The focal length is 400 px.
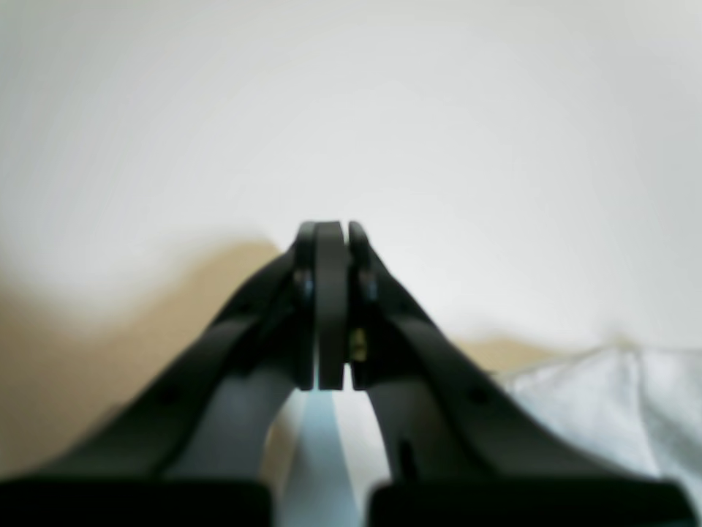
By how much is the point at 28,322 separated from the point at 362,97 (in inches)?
5.99

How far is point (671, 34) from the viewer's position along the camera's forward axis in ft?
0.660

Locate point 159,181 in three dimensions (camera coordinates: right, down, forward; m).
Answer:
(-0.074, -0.032, 0.149)

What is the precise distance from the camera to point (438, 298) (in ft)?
0.495

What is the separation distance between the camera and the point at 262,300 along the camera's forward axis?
87 mm

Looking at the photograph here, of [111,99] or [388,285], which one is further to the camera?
[111,99]

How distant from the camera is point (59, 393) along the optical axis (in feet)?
0.411

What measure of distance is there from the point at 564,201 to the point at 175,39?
0.578 ft

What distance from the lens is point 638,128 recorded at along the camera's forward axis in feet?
0.598

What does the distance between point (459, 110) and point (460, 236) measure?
5.8cm

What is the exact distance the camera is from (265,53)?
0.554 ft

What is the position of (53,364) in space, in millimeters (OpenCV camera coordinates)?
(-100, 34, 127)

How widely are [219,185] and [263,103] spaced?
4.1cm

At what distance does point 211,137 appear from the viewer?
0.513 feet

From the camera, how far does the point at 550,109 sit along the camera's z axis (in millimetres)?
179

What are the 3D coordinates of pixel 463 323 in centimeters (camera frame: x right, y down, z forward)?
(4.2, 2.2, 15.0)

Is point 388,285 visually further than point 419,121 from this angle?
No

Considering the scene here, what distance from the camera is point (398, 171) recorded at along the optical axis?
0.163 m

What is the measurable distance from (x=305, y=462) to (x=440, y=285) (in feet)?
0.258

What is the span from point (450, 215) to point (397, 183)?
0.081 feet
